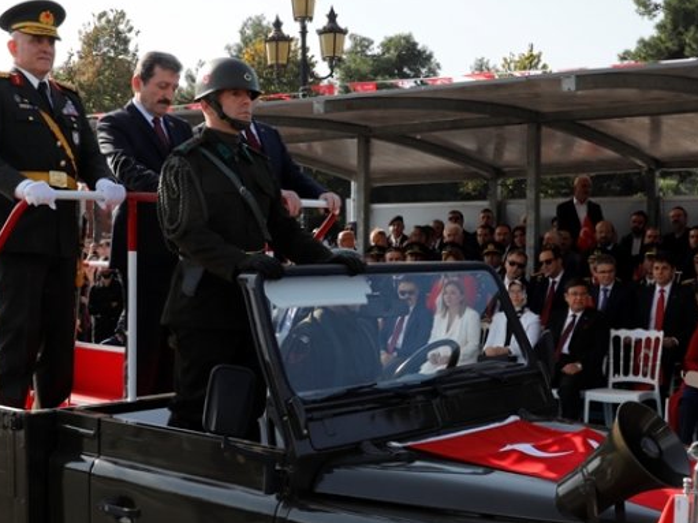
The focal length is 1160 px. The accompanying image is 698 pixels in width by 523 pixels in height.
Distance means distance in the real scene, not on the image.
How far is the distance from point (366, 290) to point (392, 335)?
18cm

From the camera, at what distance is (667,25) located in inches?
1469

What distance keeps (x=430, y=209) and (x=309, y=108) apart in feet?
19.9

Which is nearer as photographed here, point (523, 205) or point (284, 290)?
point (284, 290)

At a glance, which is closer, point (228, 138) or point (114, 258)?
point (228, 138)

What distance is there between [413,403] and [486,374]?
0.47 m

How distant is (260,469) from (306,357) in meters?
0.44

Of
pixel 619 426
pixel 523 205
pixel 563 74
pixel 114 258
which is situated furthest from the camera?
pixel 523 205

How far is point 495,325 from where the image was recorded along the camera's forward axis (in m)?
4.50

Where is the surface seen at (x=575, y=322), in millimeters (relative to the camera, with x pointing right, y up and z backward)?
(2005, -549, -10455)

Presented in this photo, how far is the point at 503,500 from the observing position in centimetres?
321

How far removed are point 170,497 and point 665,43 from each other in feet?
116

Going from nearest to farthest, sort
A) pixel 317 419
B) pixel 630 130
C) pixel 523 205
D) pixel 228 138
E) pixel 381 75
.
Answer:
pixel 317 419 < pixel 228 138 < pixel 630 130 < pixel 523 205 < pixel 381 75

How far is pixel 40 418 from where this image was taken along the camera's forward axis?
4146 millimetres

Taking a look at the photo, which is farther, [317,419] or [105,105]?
[105,105]

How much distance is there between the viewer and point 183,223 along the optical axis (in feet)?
13.5

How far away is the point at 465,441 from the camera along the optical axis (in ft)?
12.5

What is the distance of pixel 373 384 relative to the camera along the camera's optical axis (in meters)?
3.90

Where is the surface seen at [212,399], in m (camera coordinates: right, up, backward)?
(-0.41, -0.42, -3.47)

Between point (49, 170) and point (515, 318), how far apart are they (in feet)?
7.03

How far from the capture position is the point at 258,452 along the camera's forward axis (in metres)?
3.52

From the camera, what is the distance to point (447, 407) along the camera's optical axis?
4.06 m

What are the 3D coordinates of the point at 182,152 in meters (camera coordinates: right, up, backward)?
(-0.63, 0.41, -4.32)
